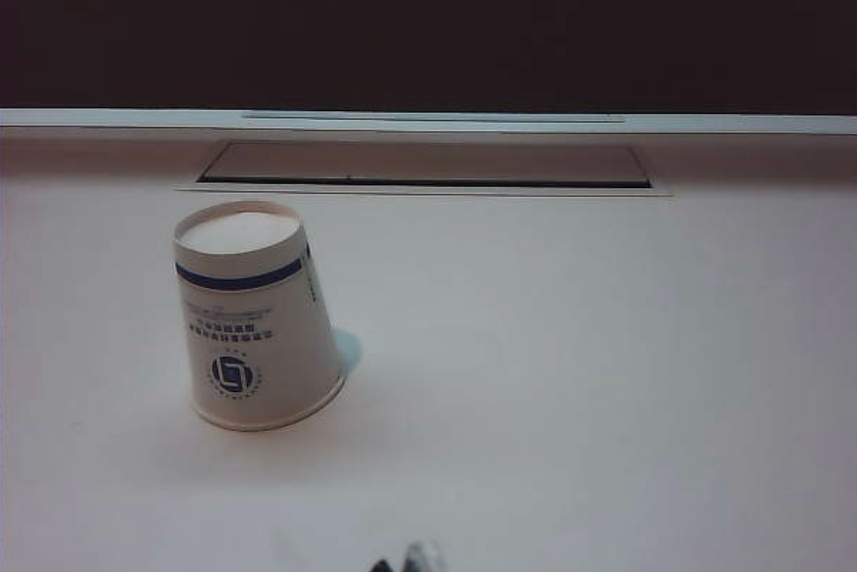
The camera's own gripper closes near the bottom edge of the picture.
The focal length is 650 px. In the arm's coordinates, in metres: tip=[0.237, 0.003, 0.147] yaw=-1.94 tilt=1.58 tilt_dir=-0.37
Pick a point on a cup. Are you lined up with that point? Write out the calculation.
Cup: pixel (255, 318)
Going straight down, the gripper lands: below the image
Gap right in the image: about -0.082 m
Gap up in the image: about 0.172 m
Image right, in the arm's axes = (cos(yaw), sin(yaw)) = (cos(-1.94), sin(-1.94)) = (-0.361, -0.933)
Image up, in the arm's axes = (-sin(yaw), cos(yaw)) = (0.933, -0.361)
Move = gap right * image right + gap up * image up = -0.082 * (-0.361, -0.933) + 0.172 * (0.933, -0.361) = (0.190, 0.014) m
New position = tip + move = (0.237, 0.003) + (0.190, 0.014) = (0.427, 0.017) m
Length of the move = sqrt(0.190^2 + 0.014^2) = 0.191 m
Lined up (within 0.02 m)? 0.191 >= 0.02, so no
